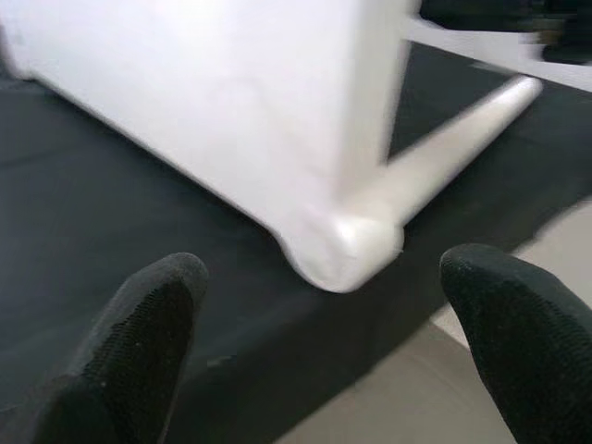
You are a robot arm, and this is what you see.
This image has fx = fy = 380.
In this image, which is closer: the spot at (279, 146) or the spot at (461, 287)?
the spot at (461, 287)
Give me the range from the camera to the spot at (530, 386).
6.9 cm
Work out how far the spot at (571, 350) is from the camera's viewpoint.
6.2 cm
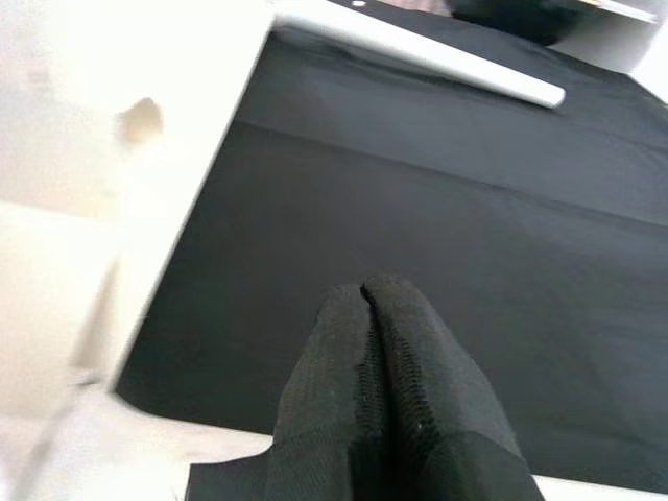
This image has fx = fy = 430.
In this image, which is closer: the spot at (398, 76) or the spot at (614, 73)?
the spot at (398, 76)
Give me the range from the camera to the spot at (403, 50).
49.5 cm
Work out how far the spot at (618, 382) is from the camera's viewpoint.
23.2 cm
